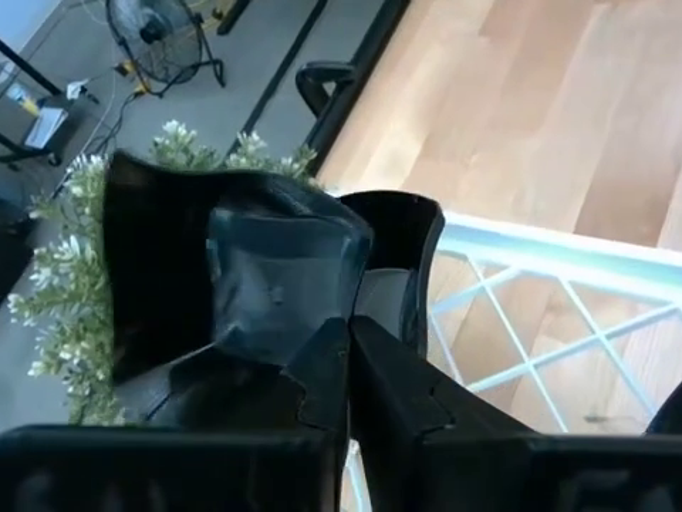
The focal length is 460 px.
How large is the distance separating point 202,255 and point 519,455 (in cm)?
11.3

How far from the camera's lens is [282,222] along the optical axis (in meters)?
0.127

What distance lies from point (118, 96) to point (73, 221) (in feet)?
10.360

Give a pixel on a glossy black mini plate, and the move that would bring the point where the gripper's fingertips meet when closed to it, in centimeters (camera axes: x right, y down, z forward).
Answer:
(264,268), offset (-2.2, -1.7, 2.2)

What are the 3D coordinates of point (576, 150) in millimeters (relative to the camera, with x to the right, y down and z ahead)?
(178, -81, 367)

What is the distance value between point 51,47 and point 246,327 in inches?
185.42

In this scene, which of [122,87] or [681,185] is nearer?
[681,185]

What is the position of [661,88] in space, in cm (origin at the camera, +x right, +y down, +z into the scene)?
(23.7, -12.4, 36.4)

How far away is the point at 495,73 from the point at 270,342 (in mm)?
398

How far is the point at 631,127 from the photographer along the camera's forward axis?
1.175 ft

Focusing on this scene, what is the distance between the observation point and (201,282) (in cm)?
13.7

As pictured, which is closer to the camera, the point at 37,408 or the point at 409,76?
the point at 409,76

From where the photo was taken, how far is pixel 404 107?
46.8 cm

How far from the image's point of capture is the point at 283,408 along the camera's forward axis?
0.209 ft

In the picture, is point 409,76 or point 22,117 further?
point 22,117

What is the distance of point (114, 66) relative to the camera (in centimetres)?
307.9

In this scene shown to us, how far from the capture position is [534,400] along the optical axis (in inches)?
11.62

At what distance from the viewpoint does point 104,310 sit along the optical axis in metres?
0.205
